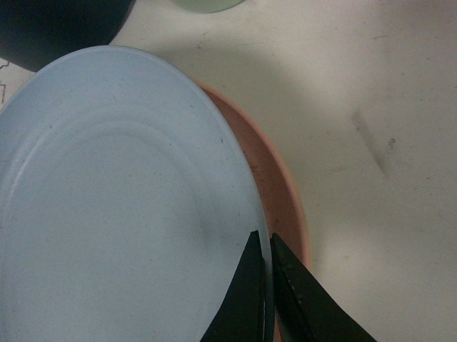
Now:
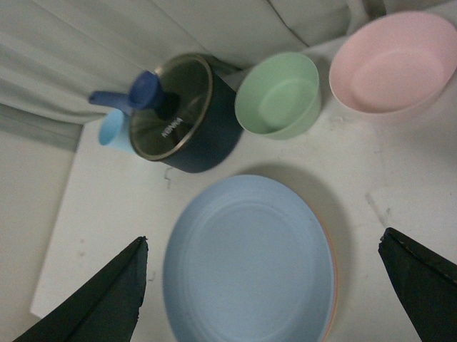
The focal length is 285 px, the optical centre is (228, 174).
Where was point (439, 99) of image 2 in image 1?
out of view
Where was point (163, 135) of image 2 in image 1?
out of view
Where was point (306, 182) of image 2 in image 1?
[247, 90]
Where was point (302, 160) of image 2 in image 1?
[241, 51]
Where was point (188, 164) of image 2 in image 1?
[17, 44]
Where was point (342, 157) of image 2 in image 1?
[314, 45]
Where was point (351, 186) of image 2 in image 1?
[328, 98]
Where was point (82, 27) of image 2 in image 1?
out of view
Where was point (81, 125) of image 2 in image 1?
out of view
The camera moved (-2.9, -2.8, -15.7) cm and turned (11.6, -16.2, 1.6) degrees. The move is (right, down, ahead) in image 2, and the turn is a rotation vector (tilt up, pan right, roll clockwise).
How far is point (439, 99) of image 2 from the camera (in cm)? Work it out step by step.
Same point in image 1: out of view, so can't triangulate
Depth ≈ 28.4 cm
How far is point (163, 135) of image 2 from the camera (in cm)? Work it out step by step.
Same point in image 1: out of view, so can't triangulate
Depth ≈ 38.3 cm
